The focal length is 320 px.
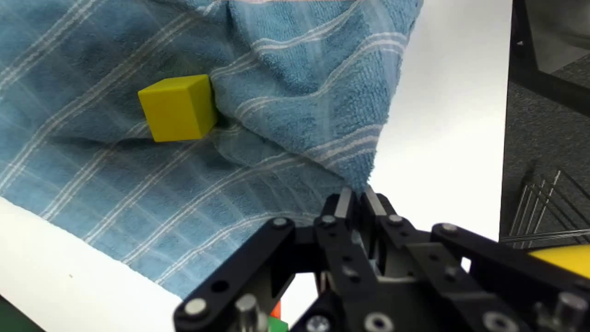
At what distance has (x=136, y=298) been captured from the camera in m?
0.50

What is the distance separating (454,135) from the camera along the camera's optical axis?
14.44 inches

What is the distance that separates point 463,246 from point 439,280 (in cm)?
3.2

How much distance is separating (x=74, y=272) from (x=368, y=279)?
0.52m

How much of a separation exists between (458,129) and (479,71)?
6.6 centimetres

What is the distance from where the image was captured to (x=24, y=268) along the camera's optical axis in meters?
0.46

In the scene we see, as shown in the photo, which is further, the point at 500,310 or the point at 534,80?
the point at 534,80

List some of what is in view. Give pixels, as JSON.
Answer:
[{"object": "blue towel", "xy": [198, 174]}]

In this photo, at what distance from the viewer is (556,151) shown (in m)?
1.24

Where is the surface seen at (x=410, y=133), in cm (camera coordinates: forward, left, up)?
(36.4, -13.8, 3.7)

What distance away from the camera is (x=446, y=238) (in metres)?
0.11

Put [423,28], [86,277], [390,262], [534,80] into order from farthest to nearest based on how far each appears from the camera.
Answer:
1. [534,80]
2. [86,277]
3. [423,28]
4. [390,262]

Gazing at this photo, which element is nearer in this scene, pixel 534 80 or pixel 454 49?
pixel 454 49

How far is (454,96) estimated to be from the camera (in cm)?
34.1

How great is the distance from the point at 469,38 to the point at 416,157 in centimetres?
13.7

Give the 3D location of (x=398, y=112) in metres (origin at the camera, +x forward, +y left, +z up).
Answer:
(0.350, -0.120, 0.059)

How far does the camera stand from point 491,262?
0.335 feet

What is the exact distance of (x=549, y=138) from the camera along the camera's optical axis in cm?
120.9
